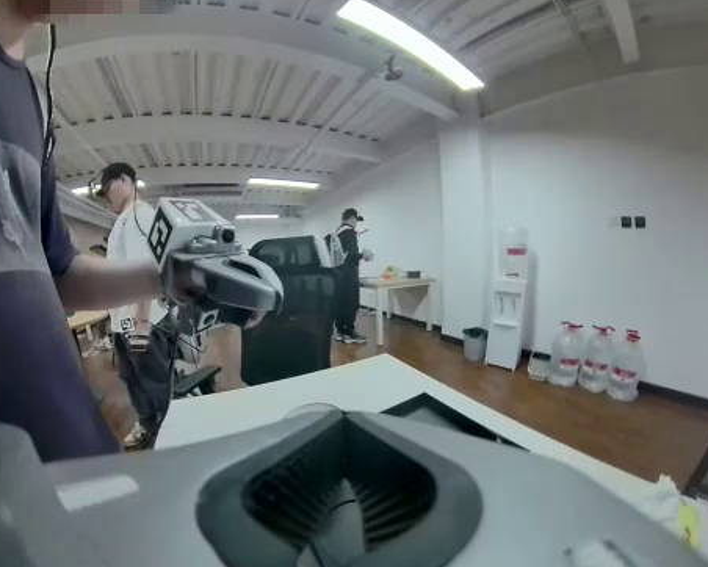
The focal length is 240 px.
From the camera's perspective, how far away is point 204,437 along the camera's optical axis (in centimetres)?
33.1

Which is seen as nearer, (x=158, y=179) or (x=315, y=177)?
(x=158, y=179)

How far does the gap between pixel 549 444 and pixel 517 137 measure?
110.45 inches

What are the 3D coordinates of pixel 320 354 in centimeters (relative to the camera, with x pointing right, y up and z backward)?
(-14.8, -31.2, -99.8)

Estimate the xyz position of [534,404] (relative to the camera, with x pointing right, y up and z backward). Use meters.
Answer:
(1.392, -0.907, -1.413)

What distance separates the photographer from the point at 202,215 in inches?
10.15

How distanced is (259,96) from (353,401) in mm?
3149

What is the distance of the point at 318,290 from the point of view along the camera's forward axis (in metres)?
1.018

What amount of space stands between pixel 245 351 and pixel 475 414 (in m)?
0.987

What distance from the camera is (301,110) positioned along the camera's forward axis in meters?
2.588

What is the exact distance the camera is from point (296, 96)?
2.310 m

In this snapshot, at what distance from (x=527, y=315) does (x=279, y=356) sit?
2397mm

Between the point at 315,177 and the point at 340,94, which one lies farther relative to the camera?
the point at 315,177

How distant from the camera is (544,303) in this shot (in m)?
1.958

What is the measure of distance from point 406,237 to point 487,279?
4.879 feet

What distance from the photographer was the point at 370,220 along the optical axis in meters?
4.187

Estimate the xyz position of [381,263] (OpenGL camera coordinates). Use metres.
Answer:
(0.476, 0.343, -4.076)

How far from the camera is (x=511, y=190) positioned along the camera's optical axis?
2126 mm

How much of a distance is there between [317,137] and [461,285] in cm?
259.5

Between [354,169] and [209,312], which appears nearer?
[209,312]

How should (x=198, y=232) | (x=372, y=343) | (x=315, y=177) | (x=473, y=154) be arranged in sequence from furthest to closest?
1. (x=315, y=177)
2. (x=372, y=343)
3. (x=473, y=154)
4. (x=198, y=232)

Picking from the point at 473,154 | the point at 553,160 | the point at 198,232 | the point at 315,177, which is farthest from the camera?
the point at 315,177

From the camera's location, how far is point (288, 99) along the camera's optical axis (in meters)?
2.347
